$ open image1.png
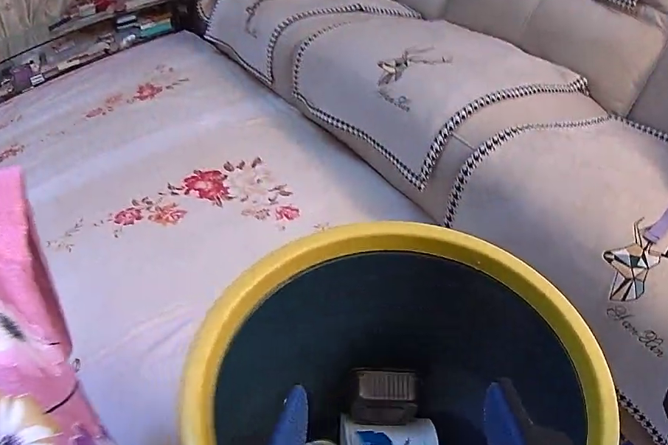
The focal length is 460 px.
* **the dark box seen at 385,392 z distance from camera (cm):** 36.9
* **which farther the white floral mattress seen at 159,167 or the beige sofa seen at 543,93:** white floral mattress
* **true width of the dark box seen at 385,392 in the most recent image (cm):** 5.3
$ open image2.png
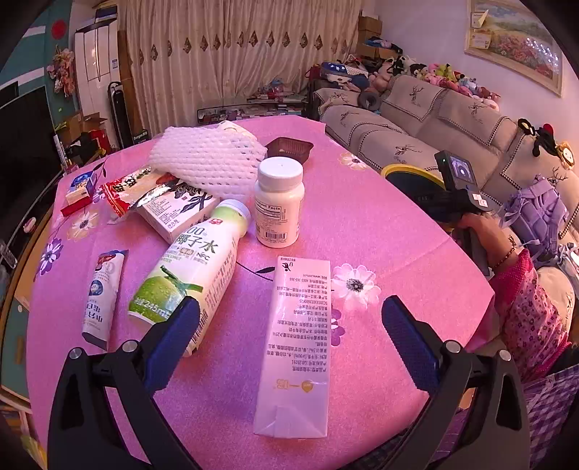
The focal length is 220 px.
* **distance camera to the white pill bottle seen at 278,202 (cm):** 19.1
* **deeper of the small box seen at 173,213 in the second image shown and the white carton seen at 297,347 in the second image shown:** small box
